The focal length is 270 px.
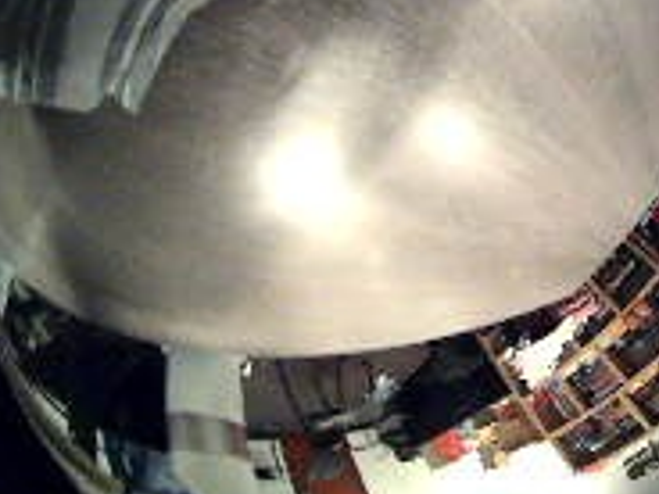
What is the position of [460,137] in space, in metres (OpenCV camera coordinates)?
(0.069, -0.059, 0.126)

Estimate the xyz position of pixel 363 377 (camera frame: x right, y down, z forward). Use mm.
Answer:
(222, 1158, 2395)

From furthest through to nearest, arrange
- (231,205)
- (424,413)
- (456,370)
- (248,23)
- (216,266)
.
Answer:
(424,413), (456,370), (216,266), (231,205), (248,23)

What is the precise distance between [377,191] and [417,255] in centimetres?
6.8

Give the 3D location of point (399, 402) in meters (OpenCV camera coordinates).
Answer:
(0.581, 1.662, 2.709)

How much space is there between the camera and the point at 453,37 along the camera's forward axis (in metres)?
0.09

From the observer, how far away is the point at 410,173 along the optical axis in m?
0.14

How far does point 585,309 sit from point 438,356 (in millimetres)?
1184

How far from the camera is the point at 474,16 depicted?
7.9 cm

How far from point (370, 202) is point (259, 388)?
8.546ft

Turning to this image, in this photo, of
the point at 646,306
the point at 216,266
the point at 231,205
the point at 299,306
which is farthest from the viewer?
the point at 646,306

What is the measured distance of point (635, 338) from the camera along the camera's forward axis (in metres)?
1.02

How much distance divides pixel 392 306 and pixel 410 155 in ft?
0.47

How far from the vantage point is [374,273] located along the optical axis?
0.20 m

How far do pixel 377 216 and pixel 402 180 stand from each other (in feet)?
0.09

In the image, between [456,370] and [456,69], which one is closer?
[456,69]

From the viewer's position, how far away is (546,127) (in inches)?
4.82

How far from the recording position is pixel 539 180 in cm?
15.6

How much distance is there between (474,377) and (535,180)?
258.9cm

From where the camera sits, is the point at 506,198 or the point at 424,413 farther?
the point at 424,413

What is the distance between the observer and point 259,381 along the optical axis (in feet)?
7.38

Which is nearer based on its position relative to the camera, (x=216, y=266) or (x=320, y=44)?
(x=320, y=44)

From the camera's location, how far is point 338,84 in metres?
0.10
